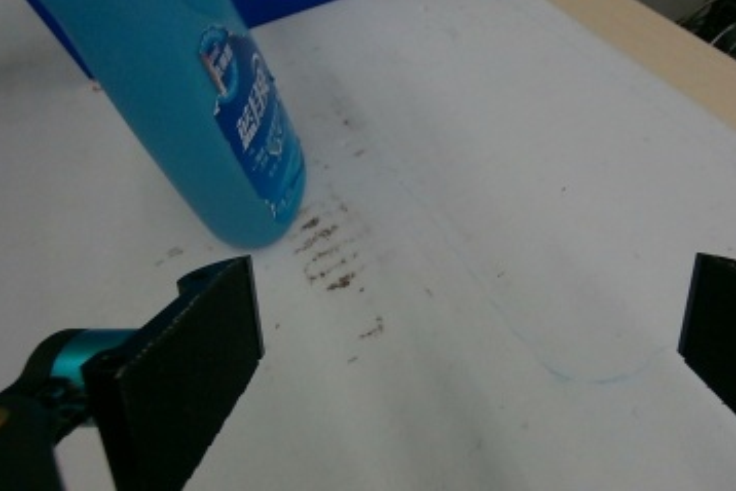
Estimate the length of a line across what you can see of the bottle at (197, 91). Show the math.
Actual span ≈ 6.6 cm
Endpoints: (137, 134), (256, 50)
Span in pixels = sqrt((256 - 137)^2 + (134 - 50)^2) = 146 px
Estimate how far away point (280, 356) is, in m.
0.221
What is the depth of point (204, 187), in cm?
20.9
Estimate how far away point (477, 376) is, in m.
0.211
